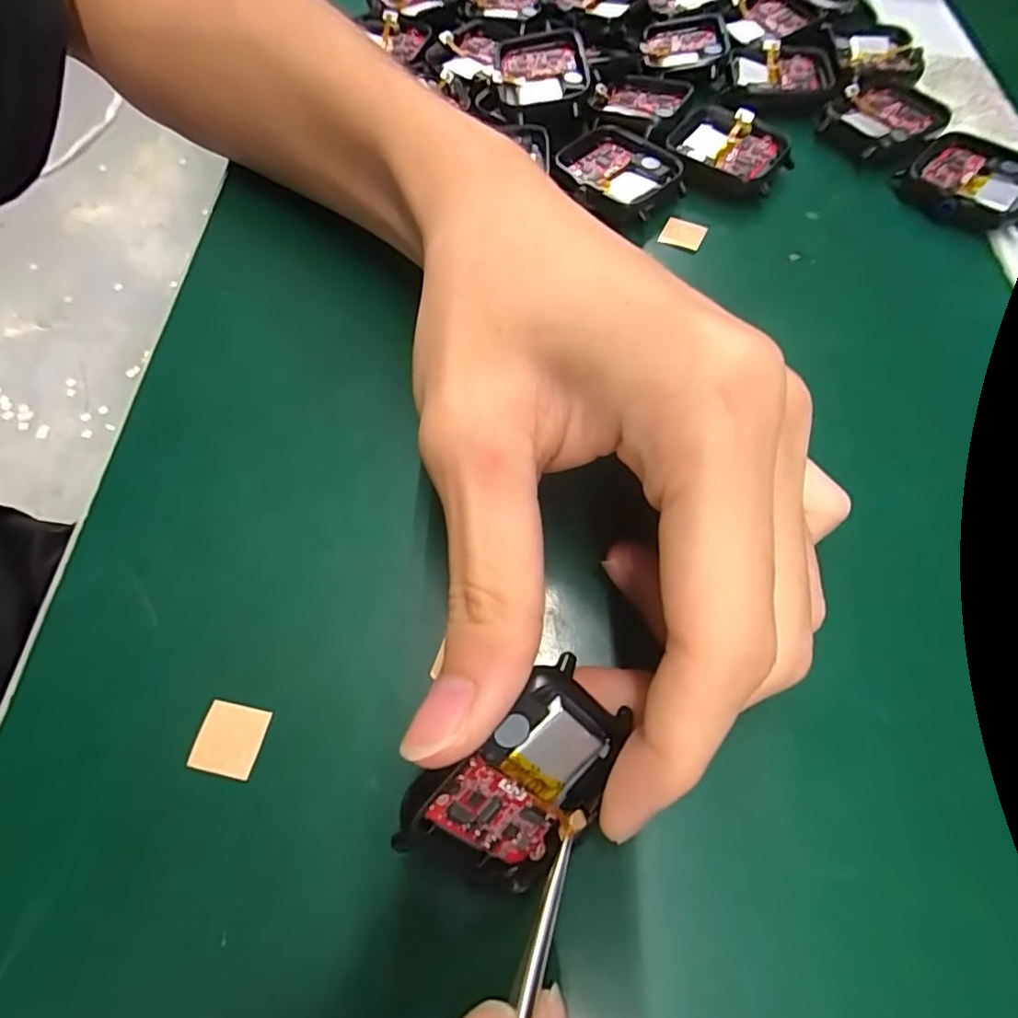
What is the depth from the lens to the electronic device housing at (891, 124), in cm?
23.1
